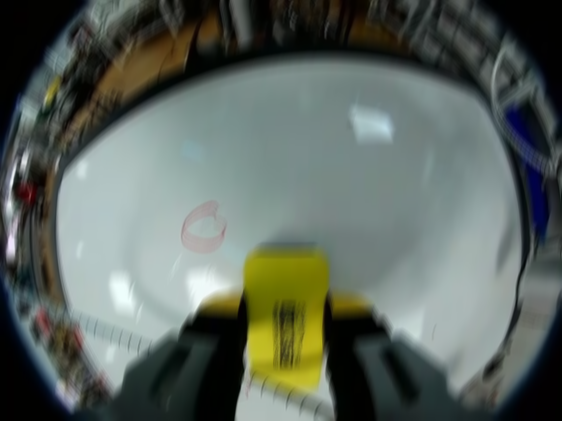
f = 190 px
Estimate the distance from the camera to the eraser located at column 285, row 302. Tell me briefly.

Roughly 9.0 centimeters from the viewpoint.

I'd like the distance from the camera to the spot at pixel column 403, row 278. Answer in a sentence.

It's about 12.3 centimeters away.

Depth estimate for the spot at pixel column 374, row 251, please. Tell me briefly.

12.7 centimeters.

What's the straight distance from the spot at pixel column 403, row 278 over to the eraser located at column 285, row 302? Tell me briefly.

Just about 10.2 centimeters.

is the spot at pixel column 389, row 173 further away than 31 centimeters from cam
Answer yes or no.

no

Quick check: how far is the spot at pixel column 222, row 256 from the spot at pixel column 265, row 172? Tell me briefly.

~7.0 centimeters

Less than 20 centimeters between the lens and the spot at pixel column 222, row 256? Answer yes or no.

yes

